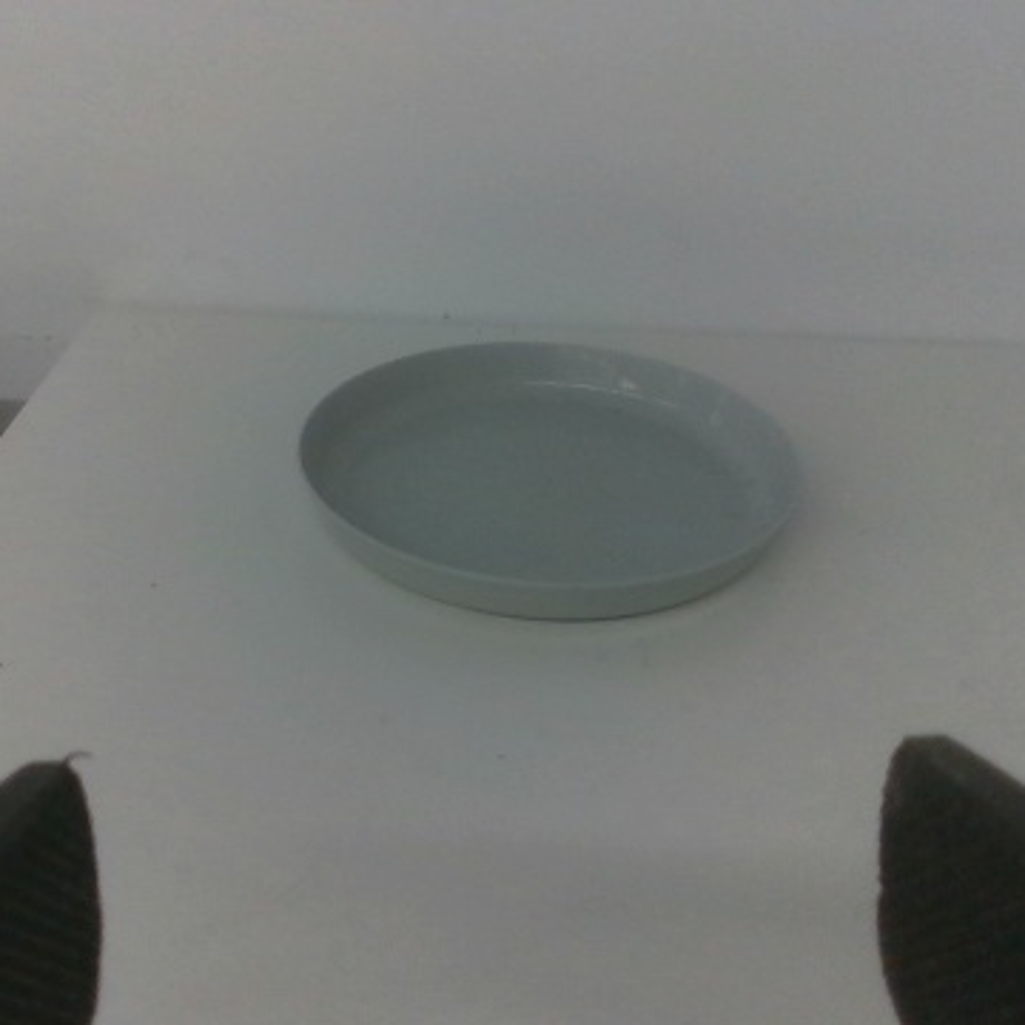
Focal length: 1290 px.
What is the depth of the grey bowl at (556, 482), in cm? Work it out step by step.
Physical span ≈ 17.7 cm
Edge pixels: (301, 465), (796, 498)
Span in the image = √((796 − 301)² + (498 − 465)²) = 496 px
Depth = focal length × physical span ÷ span in the image = 1290 × 17.7 ÷ 496 = 46.0 cm
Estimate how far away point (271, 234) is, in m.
0.601
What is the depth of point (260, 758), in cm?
35.4
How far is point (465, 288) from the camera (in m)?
0.610
